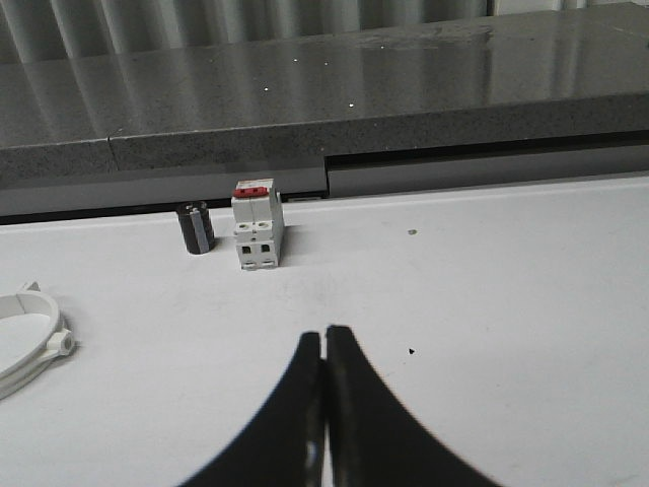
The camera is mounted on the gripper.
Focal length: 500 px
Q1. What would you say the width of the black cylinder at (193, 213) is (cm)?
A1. 2.7

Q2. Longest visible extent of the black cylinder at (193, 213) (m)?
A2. 0.052

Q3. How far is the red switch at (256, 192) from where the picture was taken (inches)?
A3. 17.8

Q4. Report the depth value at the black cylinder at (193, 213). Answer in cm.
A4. 48.1

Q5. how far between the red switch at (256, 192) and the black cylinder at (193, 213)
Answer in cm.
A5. 7.3

